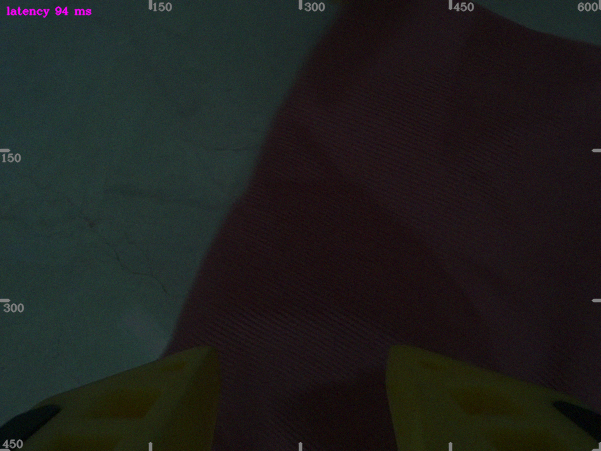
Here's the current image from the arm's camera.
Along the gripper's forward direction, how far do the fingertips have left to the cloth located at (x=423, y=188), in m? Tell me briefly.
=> 0.057 m in the pointing direction.
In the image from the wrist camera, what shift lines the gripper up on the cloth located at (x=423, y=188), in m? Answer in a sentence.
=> Translate 0.044 m to the right and 0.026 m up.
